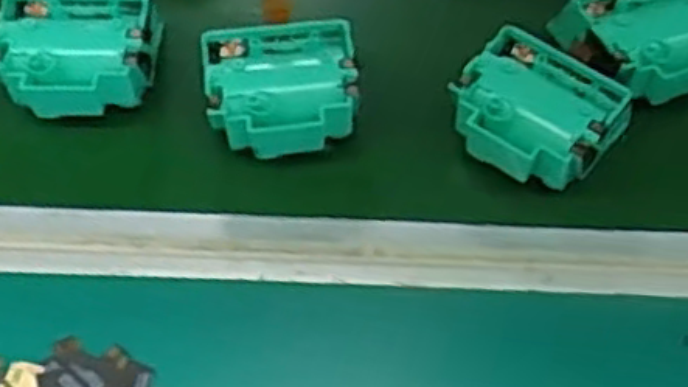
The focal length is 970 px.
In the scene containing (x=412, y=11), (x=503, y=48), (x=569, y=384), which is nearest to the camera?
(x=569, y=384)

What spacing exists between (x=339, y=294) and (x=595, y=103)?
0.504 feet

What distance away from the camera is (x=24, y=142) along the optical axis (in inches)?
20.08

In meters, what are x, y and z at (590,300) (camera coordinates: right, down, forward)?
(0.114, 0.049, 0.439)

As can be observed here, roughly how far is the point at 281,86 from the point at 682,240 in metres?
0.21

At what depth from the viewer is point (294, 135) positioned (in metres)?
0.46

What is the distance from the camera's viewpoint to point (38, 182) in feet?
1.68

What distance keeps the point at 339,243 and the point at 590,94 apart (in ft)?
0.47

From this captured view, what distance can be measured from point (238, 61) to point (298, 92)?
39 mm

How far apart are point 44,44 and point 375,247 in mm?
196

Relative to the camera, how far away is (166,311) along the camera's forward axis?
44.1cm

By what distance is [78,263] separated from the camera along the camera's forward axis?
1.490 ft

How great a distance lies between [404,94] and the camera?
0.51 meters

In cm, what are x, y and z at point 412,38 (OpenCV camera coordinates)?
(3.8, -8.5, 53.1)

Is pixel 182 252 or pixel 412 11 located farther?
pixel 412 11

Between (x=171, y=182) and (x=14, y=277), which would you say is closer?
(x=14, y=277)

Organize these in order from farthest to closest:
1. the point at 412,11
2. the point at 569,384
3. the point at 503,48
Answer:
1. the point at 412,11
2. the point at 503,48
3. the point at 569,384

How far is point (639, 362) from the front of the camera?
16.60 inches

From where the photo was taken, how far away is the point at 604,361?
425mm

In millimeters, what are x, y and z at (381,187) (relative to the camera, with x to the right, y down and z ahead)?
(19, -3, 487)

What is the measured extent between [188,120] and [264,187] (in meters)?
0.05

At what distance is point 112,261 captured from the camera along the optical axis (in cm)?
45.4
